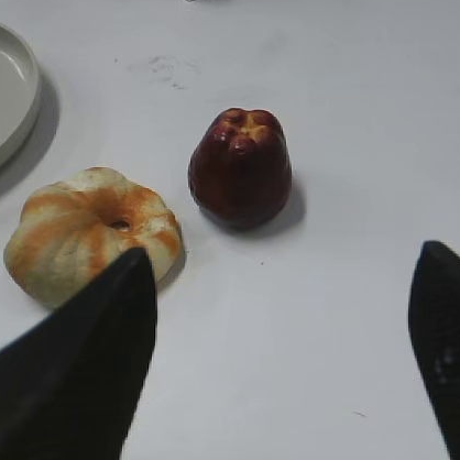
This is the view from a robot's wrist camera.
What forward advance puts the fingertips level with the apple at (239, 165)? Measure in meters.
The apple at (239, 165): 0.21 m.

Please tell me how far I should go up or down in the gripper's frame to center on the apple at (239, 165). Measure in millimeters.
Move 60 mm down.

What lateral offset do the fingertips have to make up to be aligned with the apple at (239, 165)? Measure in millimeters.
From here, 26 mm to the left.

